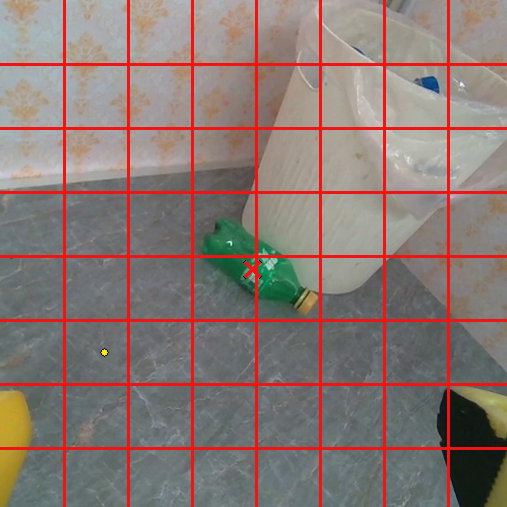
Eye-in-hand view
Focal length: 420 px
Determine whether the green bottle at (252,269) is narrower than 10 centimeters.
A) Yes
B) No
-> A)
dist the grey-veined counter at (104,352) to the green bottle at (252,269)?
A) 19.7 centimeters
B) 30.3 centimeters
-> A)
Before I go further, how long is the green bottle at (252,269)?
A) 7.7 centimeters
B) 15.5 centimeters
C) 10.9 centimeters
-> B)
